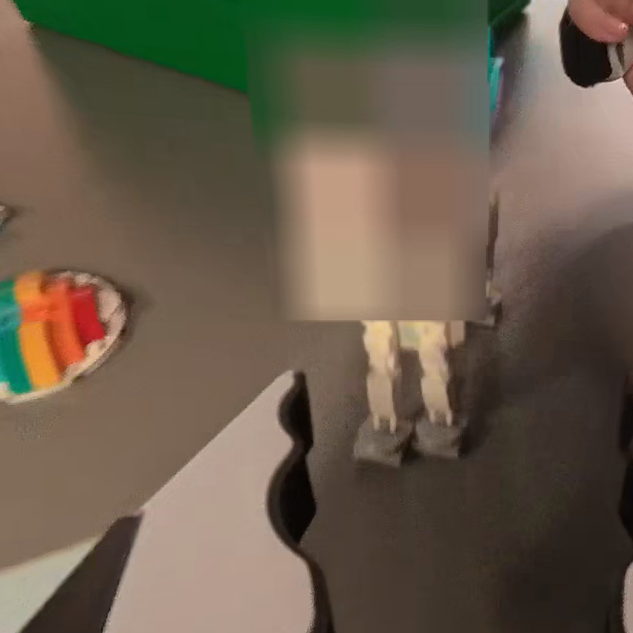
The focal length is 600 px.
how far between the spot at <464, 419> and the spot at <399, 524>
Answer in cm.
4.3 cm

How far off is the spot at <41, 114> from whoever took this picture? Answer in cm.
38.9 cm

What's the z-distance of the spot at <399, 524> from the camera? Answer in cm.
17.7 cm

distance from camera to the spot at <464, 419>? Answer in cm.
19.6 cm

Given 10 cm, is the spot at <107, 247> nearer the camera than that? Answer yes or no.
no

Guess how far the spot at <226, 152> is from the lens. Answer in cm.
34.2 cm

